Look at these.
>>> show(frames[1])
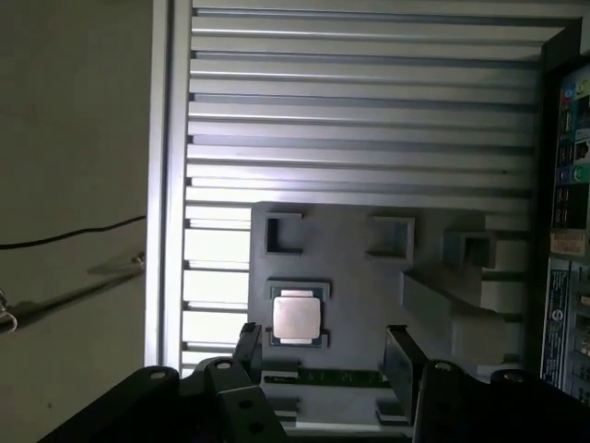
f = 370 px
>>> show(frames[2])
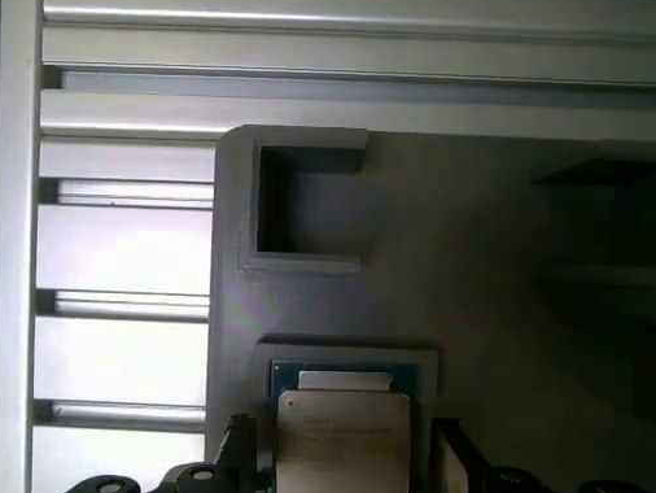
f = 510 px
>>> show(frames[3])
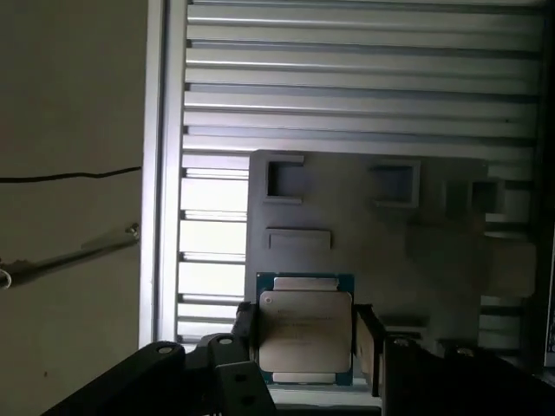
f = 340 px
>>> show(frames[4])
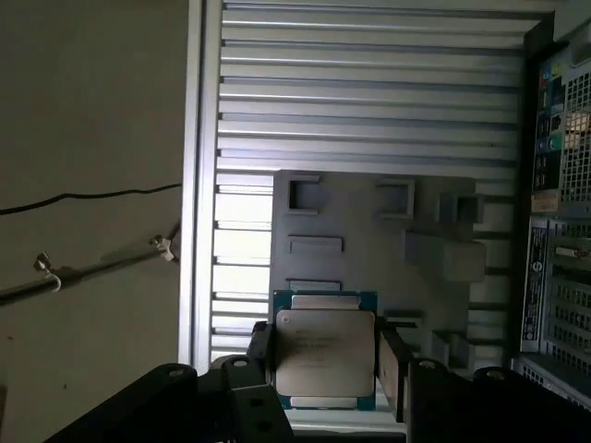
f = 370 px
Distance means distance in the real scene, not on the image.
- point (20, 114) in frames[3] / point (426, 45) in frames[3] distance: 52.2 in.
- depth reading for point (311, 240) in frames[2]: 6.8 in.
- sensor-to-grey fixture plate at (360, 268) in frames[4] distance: 15.6 in.
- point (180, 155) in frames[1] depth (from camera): 13.5 in.
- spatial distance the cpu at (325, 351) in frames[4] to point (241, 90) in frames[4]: 12.6 in.
